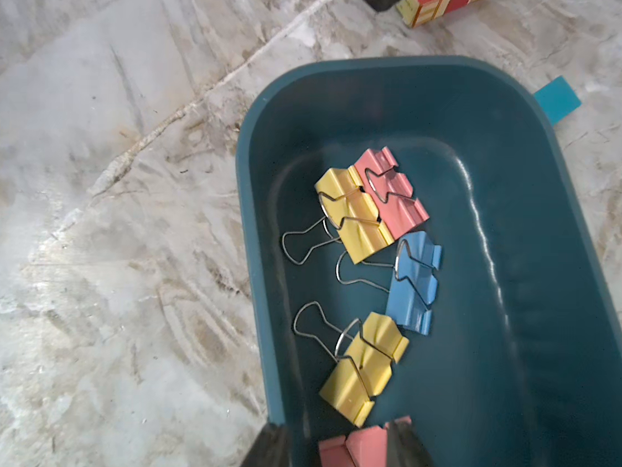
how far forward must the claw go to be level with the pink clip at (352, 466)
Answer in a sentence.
Measured along the approach axis, the fingertips are short of the pink clip at (352, 466) by 5.3cm.
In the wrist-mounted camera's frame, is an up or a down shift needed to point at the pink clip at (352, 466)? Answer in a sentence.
In the camera picture, the vertical way to aim at the pink clip at (352, 466) is down.
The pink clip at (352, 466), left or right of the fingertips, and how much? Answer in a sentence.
The lateral move that lines the hand up with the pink clip at (352, 466) is 0.6cm right.
